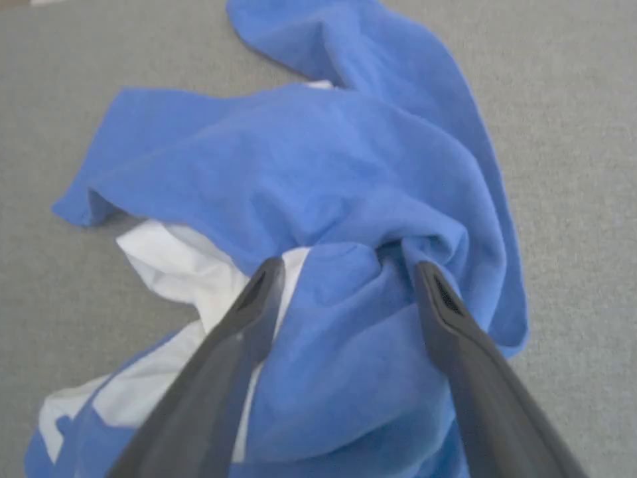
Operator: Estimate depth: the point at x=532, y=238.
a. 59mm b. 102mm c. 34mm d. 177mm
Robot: d
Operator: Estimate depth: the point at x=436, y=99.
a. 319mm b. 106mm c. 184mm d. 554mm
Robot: c
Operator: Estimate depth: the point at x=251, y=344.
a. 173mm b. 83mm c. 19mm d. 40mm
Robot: b
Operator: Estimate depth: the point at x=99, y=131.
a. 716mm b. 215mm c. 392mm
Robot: b
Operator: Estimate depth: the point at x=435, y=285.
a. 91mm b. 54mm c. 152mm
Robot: a
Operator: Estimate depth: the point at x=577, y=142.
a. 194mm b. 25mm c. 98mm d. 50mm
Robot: a
